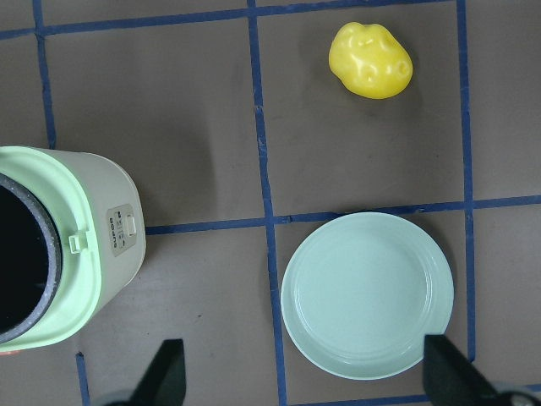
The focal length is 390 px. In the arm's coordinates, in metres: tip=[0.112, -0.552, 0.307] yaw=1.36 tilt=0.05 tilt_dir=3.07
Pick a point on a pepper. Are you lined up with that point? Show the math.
Pepper: pixel (371, 59)
Where the gripper would land: (285, 239)
Offset right in the image ≈ 0.092 m
Offset up in the image ≈ 0.196 m
Image right, in the arm's axes = (cos(yaw), sin(yaw)) = (cos(1.36), sin(1.36)) = (0.209, 0.978)
Image up, in the arm's axes = (-sin(yaw), cos(yaw)) = (-0.978, 0.209)
Move = offset right × image right + offset up × image up = 0.092 × (0.209, 0.978) + 0.196 × (-0.978, 0.209) = (-0.172, 0.131) m
Goal = tip + move = (0.112, -0.552) + (-0.172, 0.131) = (-0.060, -0.421) m
Length of the move = √((-0.172)² + 0.131²) = 0.216 m
Lined up (within 0.02 m)? 0.216 ≥ 0.02, so no
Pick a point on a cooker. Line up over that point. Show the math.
Cooker: pixel (80, 212)
Where the gripper would land: (285, 239)
Offset right in the image ≈ -0.165 m
Offset up in the image ≈ 0.048 m
Image right, in the arm's axes = (cos(yaw), sin(yaw)) = (cos(1.36), sin(1.36)) = (0.209, 0.978)
Image up, in the arm's axes = (-sin(yaw), cos(yaw)) = (-0.978, 0.209)
Move = offset right × image right + offset up × image up = -0.165 × (0.209, 0.978) + 0.048 × (-0.978, 0.209) = (-0.081, -0.151) m
Goal = tip + move = (0.112, -0.552) + (-0.081, -0.151) = (0.031, -0.703) m
Length of the move = √((-0.081)² + (-0.151)²) = 0.171 m
Already lined up (within 0.02 m)? 0.171 ≥ 0.02, so no
